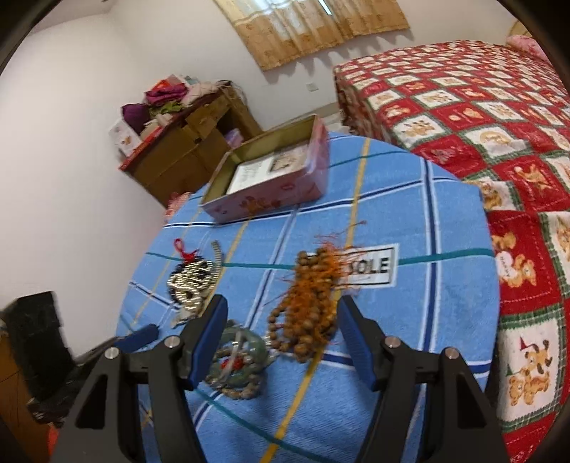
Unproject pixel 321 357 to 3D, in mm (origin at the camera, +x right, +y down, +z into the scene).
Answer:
(32, 85, 145)

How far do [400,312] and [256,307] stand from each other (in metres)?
0.136

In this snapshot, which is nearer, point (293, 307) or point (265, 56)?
point (293, 307)

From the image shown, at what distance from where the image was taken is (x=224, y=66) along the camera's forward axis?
152.4 cm

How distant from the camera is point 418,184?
6.49 inches

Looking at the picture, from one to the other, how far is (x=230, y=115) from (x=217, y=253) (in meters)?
1.750

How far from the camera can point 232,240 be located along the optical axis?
0.997 ft

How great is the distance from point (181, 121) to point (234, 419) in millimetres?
1284

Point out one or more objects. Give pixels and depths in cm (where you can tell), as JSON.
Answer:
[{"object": "red quilted bed", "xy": [499, 142]}, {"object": "cluttered wooden cabinet", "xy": [192, 149], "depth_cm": 108.6}, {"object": "bangle", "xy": [239, 360]}]

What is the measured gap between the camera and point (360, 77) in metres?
0.552

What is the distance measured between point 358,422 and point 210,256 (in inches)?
10.88

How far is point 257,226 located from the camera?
0.292 meters

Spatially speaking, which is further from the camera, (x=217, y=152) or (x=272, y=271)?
(x=217, y=152)

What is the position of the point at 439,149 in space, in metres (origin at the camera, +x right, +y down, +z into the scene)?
(0.209, -0.122, 0.208)

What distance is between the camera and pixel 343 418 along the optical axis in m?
0.102

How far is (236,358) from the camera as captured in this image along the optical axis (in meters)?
0.156

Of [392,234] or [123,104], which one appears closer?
[392,234]

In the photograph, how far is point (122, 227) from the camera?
111.8 cm
